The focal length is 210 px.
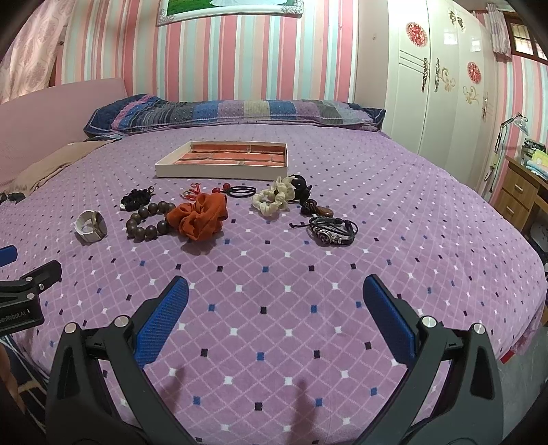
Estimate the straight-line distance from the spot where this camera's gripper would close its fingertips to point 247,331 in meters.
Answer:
0.097

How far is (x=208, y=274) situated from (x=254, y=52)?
6.479 feet

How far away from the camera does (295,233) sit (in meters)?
0.303

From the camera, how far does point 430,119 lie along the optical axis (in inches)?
48.17

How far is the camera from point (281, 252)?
26.8cm

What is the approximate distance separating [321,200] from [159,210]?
11.96 inches

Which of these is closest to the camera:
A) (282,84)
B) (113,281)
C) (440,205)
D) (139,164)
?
(113,281)

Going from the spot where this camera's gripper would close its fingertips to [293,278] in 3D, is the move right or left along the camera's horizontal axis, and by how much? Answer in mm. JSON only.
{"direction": "right", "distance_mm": 22}

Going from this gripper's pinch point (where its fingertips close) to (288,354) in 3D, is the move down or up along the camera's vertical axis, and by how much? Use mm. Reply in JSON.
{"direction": "down", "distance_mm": 91}

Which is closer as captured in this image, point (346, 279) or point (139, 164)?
point (346, 279)

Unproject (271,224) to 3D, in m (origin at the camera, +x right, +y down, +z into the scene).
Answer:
(-0.003, 0.009, 0.325)

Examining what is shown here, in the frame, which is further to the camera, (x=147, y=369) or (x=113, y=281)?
(x=113, y=281)

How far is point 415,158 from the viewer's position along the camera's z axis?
2.559 feet

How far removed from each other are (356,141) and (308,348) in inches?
38.61

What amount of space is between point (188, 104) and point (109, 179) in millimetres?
1145

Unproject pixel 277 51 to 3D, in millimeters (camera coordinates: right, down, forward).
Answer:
(41, -1495, 1462)

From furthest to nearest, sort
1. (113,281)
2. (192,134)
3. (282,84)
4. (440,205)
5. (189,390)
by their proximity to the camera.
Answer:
1. (282,84)
2. (192,134)
3. (440,205)
4. (113,281)
5. (189,390)

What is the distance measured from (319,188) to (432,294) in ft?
1.031

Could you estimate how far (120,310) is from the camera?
0.179 m

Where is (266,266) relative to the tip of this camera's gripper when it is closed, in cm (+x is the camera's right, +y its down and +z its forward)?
(-0.9, 2.1, 11.8)

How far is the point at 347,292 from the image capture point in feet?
0.720

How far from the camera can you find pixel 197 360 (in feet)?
0.507

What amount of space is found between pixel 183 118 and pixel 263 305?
1.340m

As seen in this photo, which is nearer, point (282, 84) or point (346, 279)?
point (346, 279)

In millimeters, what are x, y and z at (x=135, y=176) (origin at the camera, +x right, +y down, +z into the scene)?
(-387, -117, 498)

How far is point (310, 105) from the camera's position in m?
1.289

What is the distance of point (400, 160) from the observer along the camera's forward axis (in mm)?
711
